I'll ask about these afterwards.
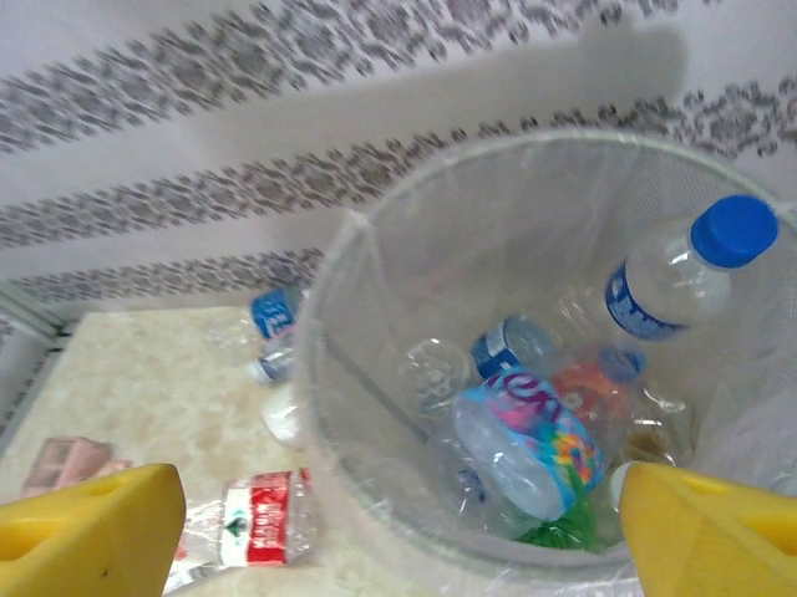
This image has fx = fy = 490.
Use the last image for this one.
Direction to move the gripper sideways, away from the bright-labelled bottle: left.
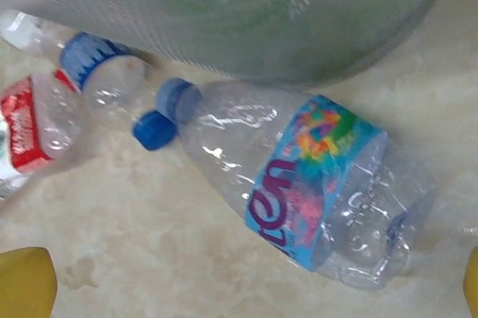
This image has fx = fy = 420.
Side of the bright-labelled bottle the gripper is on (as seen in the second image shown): left
